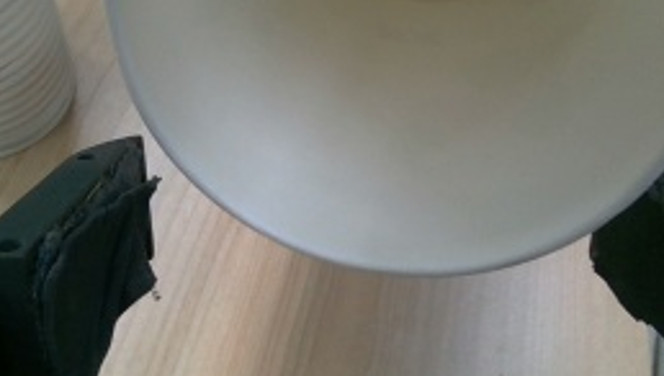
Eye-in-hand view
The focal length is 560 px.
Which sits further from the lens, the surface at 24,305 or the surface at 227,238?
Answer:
The surface at 227,238
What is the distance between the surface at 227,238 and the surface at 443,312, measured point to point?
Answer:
9 centimetres
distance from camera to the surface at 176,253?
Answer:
21 centimetres
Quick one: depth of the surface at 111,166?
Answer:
8 centimetres
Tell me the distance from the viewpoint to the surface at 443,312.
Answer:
22 centimetres
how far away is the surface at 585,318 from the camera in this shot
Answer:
24 centimetres
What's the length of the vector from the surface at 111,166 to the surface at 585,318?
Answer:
22 centimetres
